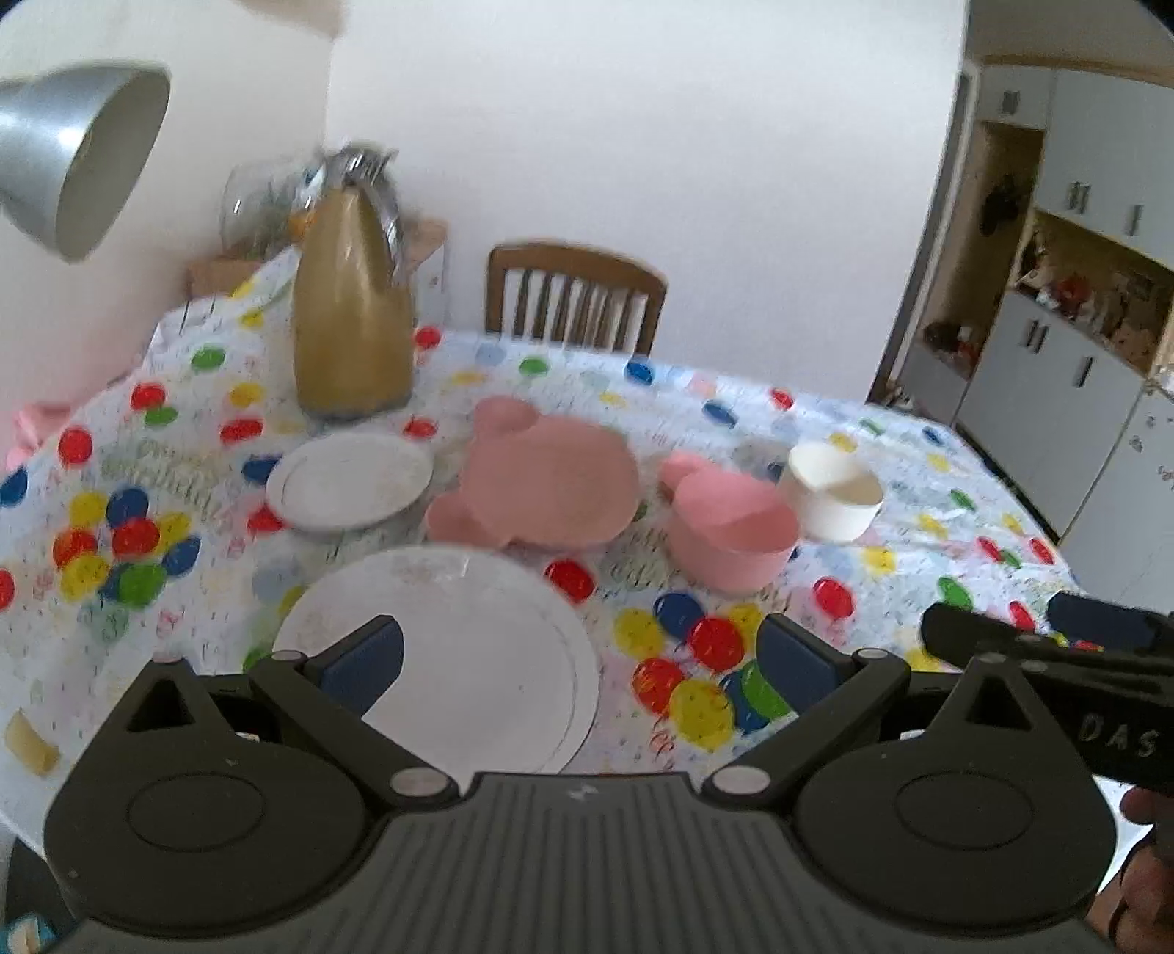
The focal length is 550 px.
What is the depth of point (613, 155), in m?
1.17
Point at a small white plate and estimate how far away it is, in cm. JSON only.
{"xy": [351, 478], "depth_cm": 47.6}
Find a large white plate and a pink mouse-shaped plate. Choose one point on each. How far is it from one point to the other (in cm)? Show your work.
Large white plate: pixel (455, 660), depth ~ 35.1 cm
Pink mouse-shaped plate: pixel (547, 477), depth ~ 53.4 cm
Gap across the image ~ 13.7 cm
Depth gap = 53.4 - 35.1 = 18.3 cm
Straight-line distance = sqrt(gap across the image**2 + depth gap**2) = sqrt(13.7**2 + 18.3**2) = 22.9 cm
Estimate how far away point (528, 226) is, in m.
1.28
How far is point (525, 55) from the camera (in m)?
1.01
